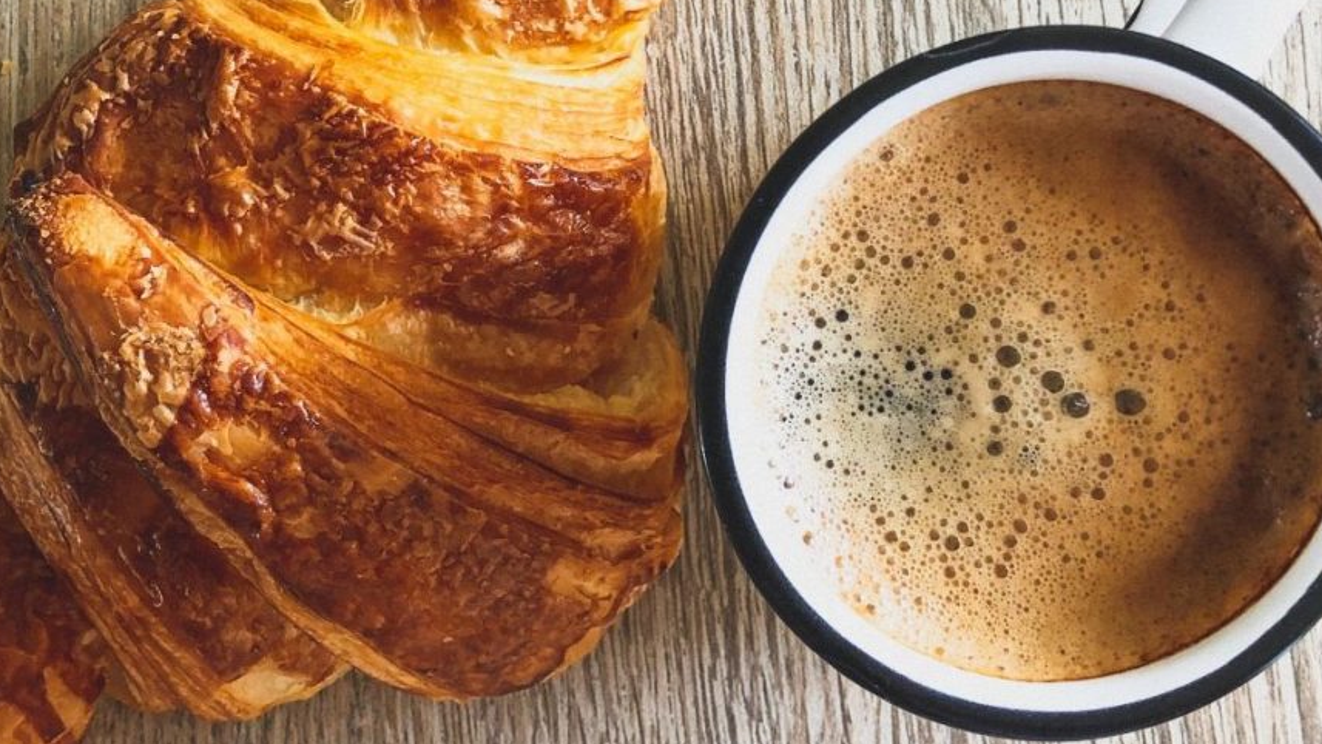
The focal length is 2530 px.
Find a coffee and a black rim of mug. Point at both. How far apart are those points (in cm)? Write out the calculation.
Coffee: at (1055, 380), depth ≈ 31.2 cm
Black rim of mug: at (852, 652), depth ≈ 30.2 cm
Difference in the image plane ≈ 4.1 cm
Depth difference = 31.2 − 30.2 = 1.0 cm
Straight-line distance = √(difference in the image plane² + depth difference²) = √(4.1² + 1.0²) = 4.2 cm
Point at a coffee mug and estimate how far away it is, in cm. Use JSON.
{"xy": [1145, 57], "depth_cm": 29.5}
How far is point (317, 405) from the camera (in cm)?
30.0
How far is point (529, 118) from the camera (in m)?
0.308
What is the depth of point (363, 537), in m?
0.304
